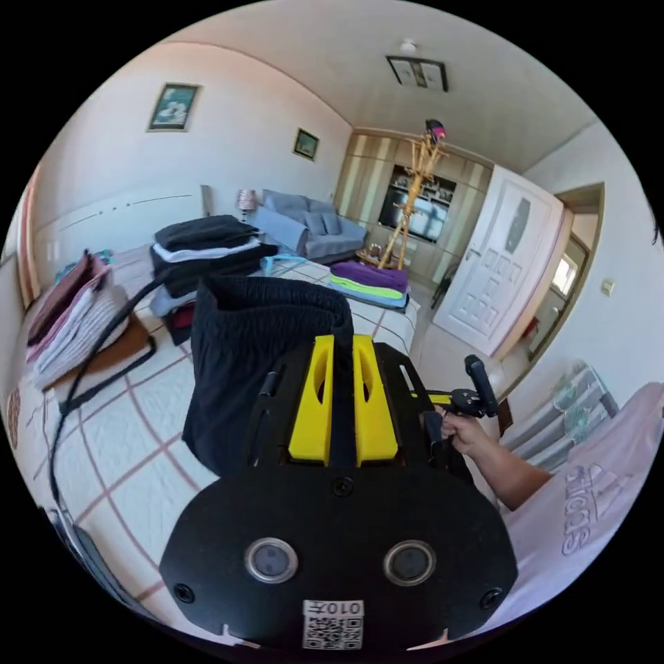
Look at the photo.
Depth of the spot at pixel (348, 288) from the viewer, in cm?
109
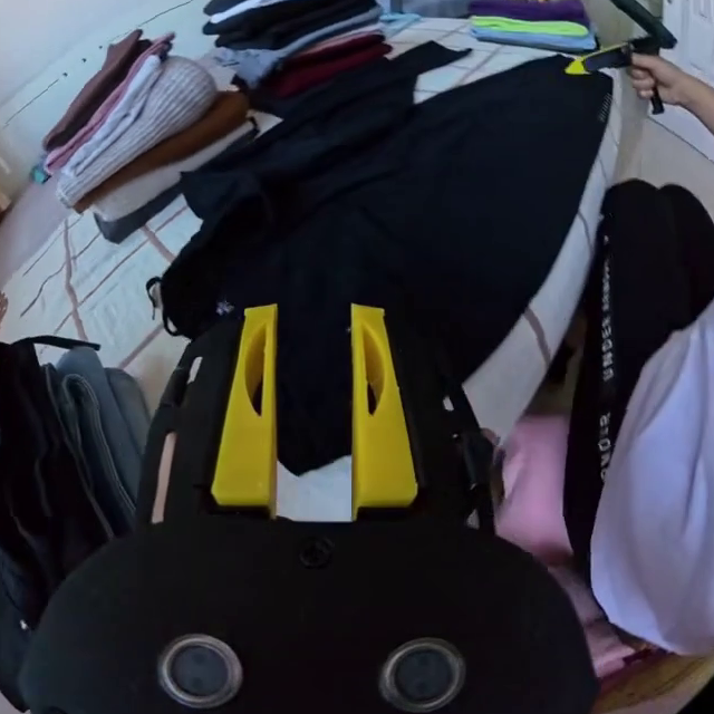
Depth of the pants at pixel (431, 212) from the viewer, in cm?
38
